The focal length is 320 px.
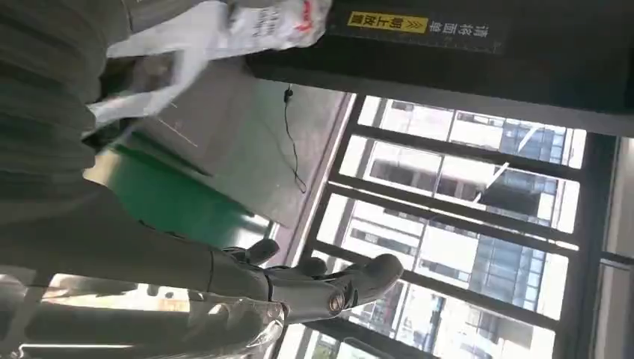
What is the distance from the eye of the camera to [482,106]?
13.07 inches

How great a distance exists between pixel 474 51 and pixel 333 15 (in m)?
0.175

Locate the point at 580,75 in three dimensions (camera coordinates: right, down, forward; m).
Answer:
(0.240, -0.097, 0.292)

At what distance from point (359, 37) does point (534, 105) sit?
19.8 cm

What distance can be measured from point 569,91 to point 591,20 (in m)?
0.075

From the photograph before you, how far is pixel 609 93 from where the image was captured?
0.281 m

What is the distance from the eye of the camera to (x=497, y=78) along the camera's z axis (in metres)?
0.315

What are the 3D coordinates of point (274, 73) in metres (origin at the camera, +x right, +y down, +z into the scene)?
(-0.055, -0.139, 0.414)

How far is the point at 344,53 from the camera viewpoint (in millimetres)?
379

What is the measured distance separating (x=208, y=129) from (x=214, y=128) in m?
0.012

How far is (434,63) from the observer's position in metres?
0.339

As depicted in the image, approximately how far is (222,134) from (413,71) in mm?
233

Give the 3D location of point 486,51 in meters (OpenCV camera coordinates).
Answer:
(0.171, -0.132, 0.325)

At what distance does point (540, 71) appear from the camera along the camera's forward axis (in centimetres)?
30.4

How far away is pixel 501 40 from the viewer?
323 millimetres

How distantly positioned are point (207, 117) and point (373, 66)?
19.5cm

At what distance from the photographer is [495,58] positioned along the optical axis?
0.320 meters

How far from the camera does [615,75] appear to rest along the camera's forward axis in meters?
0.283
